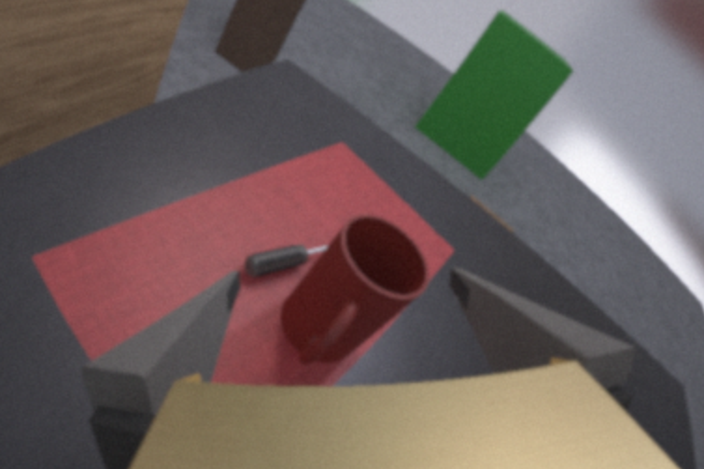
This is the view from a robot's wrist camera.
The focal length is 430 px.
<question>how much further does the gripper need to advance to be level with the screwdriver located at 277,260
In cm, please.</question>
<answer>19.9</answer>
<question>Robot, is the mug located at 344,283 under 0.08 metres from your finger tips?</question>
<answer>no</answer>
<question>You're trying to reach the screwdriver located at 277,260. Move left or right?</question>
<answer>left</answer>
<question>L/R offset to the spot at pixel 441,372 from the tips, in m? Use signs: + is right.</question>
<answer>+0.109</answer>
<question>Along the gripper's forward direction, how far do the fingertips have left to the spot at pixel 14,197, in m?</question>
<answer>0.137</answer>
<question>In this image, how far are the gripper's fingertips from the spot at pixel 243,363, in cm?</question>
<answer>18.7</answer>
